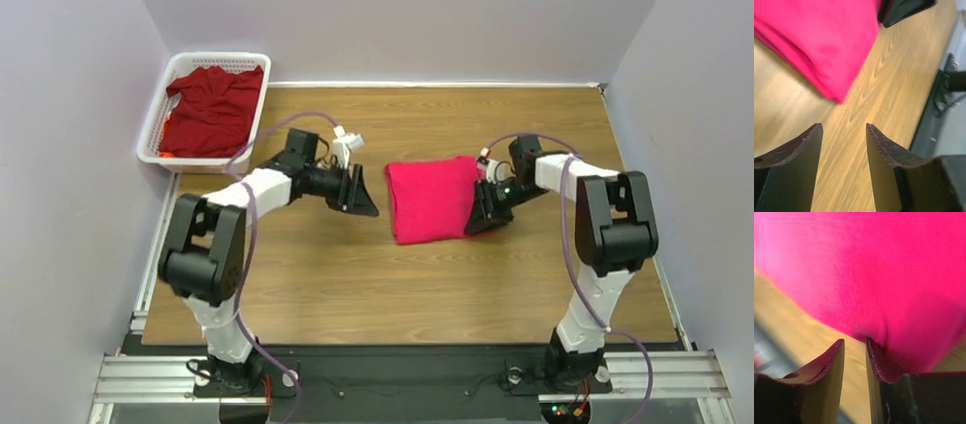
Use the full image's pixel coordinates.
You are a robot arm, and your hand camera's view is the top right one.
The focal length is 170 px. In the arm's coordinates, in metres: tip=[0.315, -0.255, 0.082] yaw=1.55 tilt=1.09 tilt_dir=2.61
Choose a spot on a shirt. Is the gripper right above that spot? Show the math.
Shirt: at (810, 34)
Spot straight below the gripper: (800, 121)
Error right in the image ≈ 0.005 m
Error up in the image ≈ 0.100 m
Image right, in the arm's axes = (cos(yaw), sin(yaw)) = (cos(1.55), sin(1.55)) = (0.021, 1.000)
Image up, in the arm's axes = (-sin(yaw), cos(yaw)) = (-1.000, 0.021)
Move = error right * image right + error up * image up = 0.005 * (0.021, 1.000) + 0.100 * (-1.000, 0.021) = (-0.100, 0.007) m
New position = tip + move = (0.315, -0.255) + (-0.100, 0.007) = (0.215, -0.248) m
Length of the move = sqrt((-0.100)^2 + 0.007^2) = 0.100 m
Lined up (within 0.02 m)? 0.100 >= 0.02, so no
